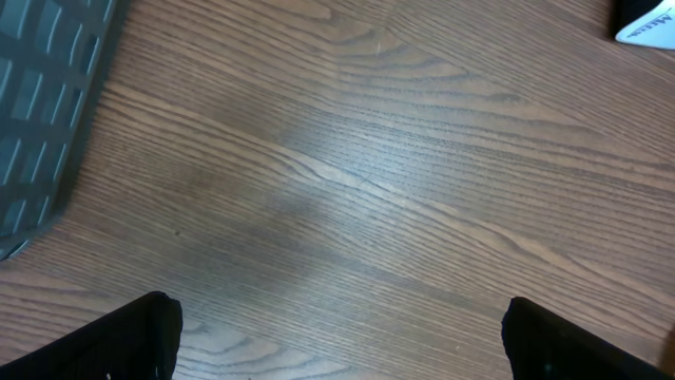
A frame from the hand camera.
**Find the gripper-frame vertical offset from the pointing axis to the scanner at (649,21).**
74 mm up

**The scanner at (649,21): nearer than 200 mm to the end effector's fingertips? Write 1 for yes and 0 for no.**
0

